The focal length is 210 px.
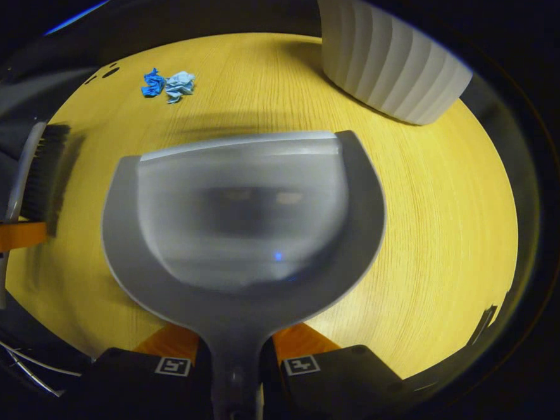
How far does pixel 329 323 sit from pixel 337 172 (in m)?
0.134

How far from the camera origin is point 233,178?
0.520 feet

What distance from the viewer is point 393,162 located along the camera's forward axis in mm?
176

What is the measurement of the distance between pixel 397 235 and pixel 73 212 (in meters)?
0.332

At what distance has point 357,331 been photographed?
12.5 cm

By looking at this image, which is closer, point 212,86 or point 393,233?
point 393,233

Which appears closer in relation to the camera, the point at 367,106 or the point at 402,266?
the point at 402,266

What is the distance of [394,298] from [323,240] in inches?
3.44

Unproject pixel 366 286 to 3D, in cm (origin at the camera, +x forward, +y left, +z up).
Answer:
(13.6, -7.0, -6.4)

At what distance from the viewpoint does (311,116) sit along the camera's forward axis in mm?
189

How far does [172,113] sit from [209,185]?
0.411 feet

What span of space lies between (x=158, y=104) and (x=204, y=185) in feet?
0.532

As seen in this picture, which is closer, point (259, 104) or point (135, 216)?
point (135, 216)

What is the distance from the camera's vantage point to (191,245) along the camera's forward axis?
0.140 metres

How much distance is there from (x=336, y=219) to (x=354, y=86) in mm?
179

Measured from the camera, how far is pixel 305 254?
0.145 meters

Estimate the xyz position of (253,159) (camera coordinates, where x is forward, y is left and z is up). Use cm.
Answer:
(16.3, 2.1, 4.8)

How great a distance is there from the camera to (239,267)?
13.9cm

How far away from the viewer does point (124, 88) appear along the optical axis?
214 millimetres

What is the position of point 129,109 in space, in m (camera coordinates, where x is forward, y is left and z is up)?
(0.192, 0.197, 0.170)

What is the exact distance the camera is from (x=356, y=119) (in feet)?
0.629
